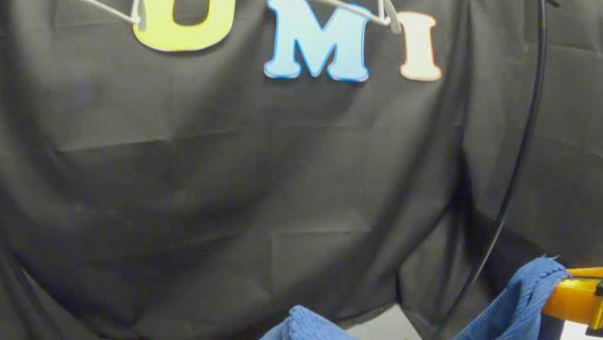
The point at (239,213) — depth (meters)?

Around 0.925 meters

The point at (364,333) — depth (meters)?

Around 1.181 meters

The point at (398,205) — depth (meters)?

Around 1.155 meters

